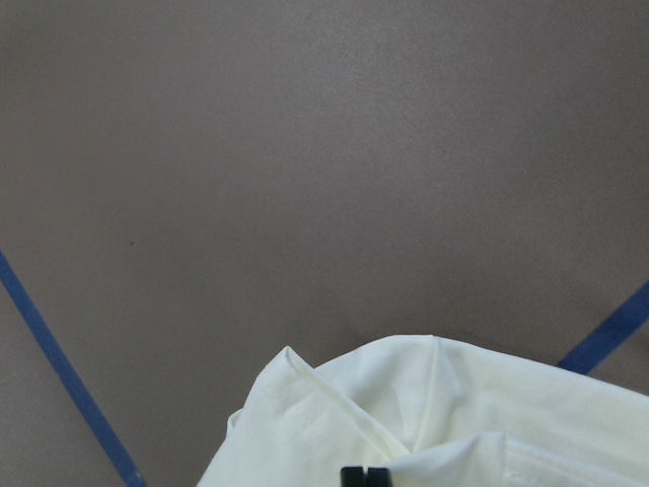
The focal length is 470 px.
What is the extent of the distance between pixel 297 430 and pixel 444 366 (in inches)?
2.54

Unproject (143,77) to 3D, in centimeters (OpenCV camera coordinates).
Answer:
(-10.5, -9.5, 27.1)

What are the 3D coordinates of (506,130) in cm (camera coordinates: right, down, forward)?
(7.9, -4.9, 20.6)

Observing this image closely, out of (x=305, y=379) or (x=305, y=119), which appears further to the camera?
(x=305, y=119)

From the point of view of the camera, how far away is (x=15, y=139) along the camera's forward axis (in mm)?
293

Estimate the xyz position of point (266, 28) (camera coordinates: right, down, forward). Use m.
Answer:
(-0.032, -0.114, 0.252)

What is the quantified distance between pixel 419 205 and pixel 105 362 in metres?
0.18

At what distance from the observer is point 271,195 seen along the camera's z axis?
0.769ft

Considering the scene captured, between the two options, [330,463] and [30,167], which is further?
[30,167]

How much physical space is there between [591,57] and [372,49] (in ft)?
0.32

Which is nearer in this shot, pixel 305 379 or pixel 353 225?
pixel 305 379

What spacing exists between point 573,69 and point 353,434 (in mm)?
179

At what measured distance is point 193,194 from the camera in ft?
0.81

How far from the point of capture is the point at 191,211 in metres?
0.25

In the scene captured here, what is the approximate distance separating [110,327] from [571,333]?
0.727ft

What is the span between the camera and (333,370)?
0.19 metres

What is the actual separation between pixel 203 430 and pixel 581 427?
0.16m

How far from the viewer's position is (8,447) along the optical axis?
256mm

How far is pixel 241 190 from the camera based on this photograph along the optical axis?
240 mm

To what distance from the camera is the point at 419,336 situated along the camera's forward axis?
0.619 ft

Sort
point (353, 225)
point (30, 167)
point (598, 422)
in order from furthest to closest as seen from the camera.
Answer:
point (30, 167) > point (353, 225) > point (598, 422)

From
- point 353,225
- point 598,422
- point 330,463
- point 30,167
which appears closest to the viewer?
point 598,422

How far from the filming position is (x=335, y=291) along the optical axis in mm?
216
